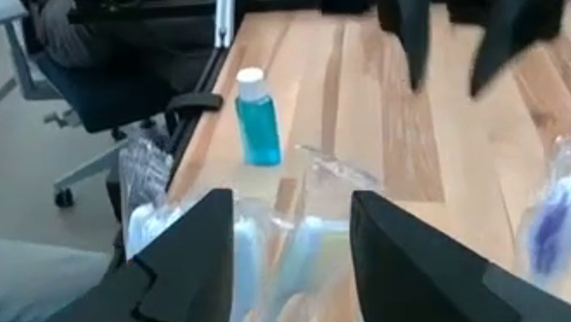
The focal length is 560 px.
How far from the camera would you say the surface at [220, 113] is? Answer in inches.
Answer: 23.6 inches
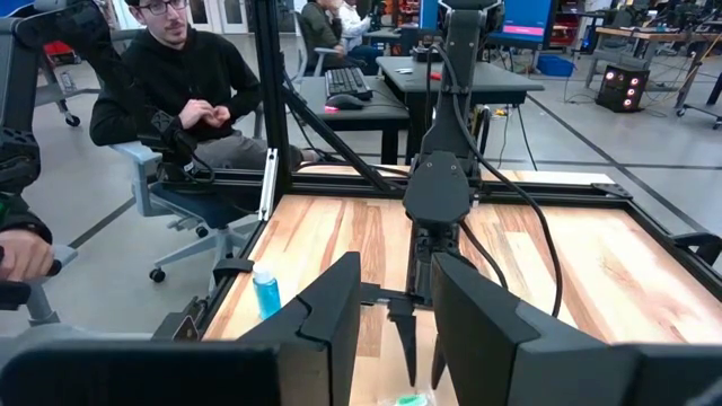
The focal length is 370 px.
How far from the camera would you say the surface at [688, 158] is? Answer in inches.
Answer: 130.8 inches
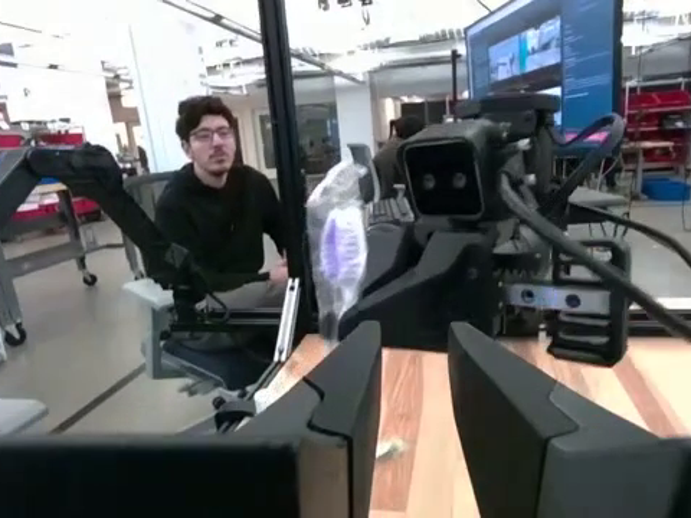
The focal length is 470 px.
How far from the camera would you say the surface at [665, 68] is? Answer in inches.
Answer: 198.4 inches
